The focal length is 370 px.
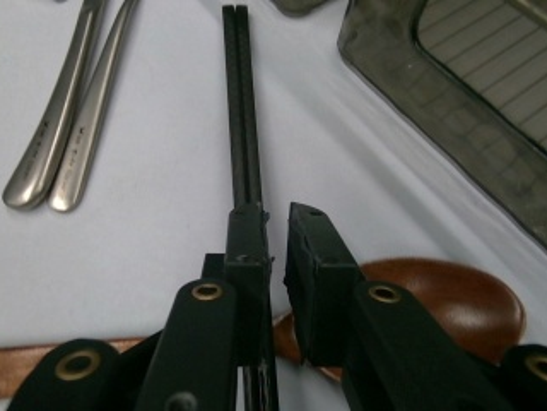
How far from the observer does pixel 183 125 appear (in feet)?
0.521

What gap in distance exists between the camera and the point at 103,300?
12.7 cm

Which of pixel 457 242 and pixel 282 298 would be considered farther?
pixel 457 242

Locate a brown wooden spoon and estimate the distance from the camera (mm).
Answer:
[465,303], 120 mm

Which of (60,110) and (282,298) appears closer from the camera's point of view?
(282,298)

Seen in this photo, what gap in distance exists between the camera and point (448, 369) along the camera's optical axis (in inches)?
2.02

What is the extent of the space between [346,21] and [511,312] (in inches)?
4.95

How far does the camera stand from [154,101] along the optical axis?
0.536 ft

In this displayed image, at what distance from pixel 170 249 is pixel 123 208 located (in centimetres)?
2.6

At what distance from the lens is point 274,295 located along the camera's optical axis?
116mm

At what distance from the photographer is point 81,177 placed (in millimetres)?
146

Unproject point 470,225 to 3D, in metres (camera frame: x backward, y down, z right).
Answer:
(-0.145, 0.007, 0.073)

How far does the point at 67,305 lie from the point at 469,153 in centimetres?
15.8

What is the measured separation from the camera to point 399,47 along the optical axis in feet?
0.471

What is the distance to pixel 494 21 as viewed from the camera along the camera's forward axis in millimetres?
184

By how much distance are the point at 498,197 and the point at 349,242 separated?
2.31 inches

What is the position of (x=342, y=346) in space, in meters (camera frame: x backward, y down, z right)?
(-0.073, 0.027, 0.013)

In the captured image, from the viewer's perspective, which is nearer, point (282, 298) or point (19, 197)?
point (282, 298)
